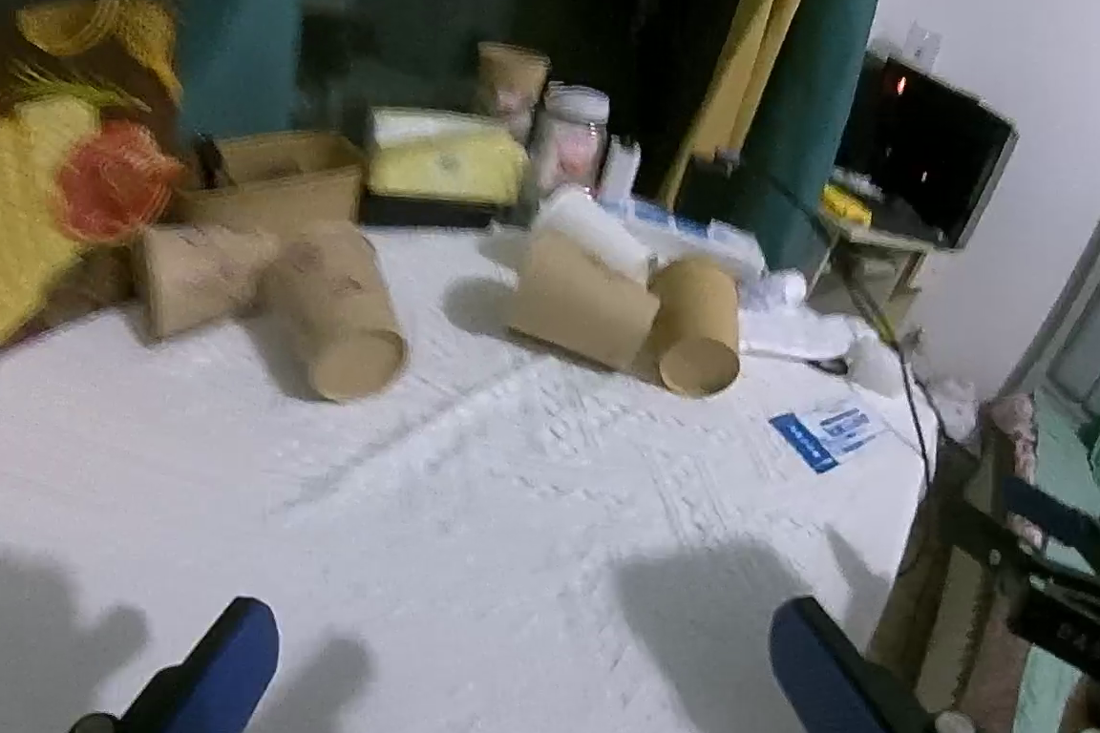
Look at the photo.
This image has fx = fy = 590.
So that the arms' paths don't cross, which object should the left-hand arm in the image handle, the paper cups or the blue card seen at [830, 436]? The paper cups
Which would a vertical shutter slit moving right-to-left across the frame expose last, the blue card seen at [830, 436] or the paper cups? The paper cups
